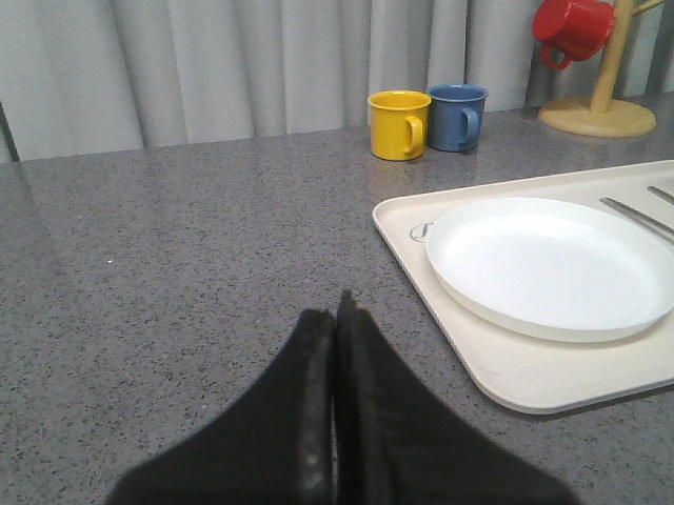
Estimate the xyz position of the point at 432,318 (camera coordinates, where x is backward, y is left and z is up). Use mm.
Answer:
(-375, -68, -65)

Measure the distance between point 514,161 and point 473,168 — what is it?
0.057 meters

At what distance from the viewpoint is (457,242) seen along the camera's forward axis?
45.5 cm

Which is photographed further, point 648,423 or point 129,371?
point 129,371

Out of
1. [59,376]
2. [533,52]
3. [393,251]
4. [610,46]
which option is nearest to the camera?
[59,376]

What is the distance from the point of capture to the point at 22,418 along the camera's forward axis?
0.306 meters

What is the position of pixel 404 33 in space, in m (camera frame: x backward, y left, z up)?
(-0.707, -0.091, 0.267)

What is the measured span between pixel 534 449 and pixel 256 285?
0.753 feet

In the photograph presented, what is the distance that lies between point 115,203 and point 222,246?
16.3cm

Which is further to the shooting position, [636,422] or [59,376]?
[59,376]

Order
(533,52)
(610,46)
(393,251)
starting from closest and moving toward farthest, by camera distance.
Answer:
(393,251) → (610,46) → (533,52)

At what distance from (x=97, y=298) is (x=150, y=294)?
0.040 metres

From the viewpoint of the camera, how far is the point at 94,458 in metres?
0.282

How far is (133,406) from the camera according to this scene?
1.022 feet

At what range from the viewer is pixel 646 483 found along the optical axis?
10.19 inches

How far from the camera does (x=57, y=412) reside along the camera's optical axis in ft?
1.015

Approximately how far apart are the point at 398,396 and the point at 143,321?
13.39 inches

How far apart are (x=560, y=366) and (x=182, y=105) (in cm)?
56.4

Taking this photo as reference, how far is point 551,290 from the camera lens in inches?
15.50

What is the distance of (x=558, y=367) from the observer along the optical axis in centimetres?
32.7

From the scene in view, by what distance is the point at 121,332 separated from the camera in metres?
0.370

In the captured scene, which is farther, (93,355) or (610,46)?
(610,46)

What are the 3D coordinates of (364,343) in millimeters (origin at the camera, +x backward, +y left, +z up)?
(-97, -5, -22)
